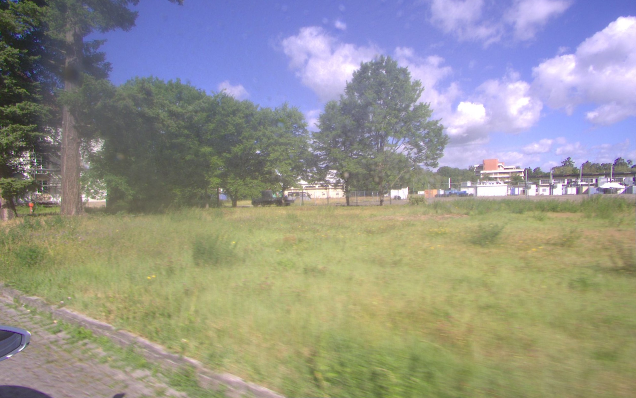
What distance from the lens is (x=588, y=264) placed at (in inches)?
259

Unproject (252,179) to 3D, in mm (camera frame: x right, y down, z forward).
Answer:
(-7148, -2722, 35552)

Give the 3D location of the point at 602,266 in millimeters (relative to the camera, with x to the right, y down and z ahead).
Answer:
(5374, 1120, 6164)

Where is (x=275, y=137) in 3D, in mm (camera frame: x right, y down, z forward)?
(-3933, -5931, 29612)

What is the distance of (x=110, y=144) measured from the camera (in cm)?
2057

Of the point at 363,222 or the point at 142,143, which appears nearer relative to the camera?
the point at 363,222

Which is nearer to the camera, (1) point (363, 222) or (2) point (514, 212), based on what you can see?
(1) point (363, 222)

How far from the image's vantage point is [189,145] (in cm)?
2936

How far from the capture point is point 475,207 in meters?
19.8

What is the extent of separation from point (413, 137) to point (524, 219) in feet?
44.2

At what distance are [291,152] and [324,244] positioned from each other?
25.5 metres

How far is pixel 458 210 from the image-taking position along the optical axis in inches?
750

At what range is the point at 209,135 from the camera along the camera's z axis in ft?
97.8

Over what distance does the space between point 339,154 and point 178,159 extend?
19.0m

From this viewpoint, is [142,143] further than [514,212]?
Yes

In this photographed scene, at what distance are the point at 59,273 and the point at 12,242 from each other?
4.85 m

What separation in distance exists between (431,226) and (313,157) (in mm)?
18823

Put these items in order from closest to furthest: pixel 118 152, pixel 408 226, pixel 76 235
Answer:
1. pixel 76 235
2. pixel 408 226
3. pixel 118 152

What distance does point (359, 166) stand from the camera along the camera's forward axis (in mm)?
24112

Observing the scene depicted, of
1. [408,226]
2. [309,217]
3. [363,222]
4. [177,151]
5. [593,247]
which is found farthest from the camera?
[177,151]

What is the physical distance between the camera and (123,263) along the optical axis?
6.09 meters

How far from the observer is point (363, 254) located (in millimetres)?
7225

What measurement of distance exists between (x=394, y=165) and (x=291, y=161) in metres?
9.25
